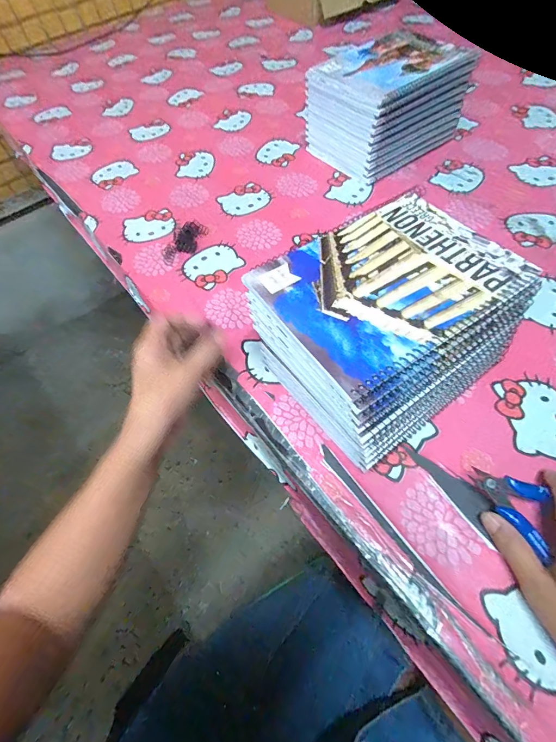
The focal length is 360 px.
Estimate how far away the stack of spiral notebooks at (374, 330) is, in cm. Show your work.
Edges: (321, 428), (524, 259)
Actual span ≈ 25.2 cm
Apparent span = √((524 - 321)² + (428 - 259)²) = 264 px
Distance from the camera = focal length × actual span / apparent span = 360 × 25.2 / 264 = 34.4 cm
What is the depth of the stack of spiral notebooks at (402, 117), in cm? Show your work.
Edges: (305, 85), (470, 85)
Actual span ≈ 26.1 cm
Apparent span = 470 - 305 = 165 px
Distance from the camera = focal length × actual span / apparent span = 360 × 26.1 / 165 = 56.9 cm
